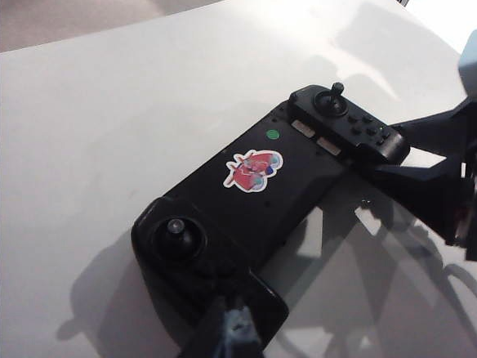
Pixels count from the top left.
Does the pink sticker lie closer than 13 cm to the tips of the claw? no
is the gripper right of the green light no
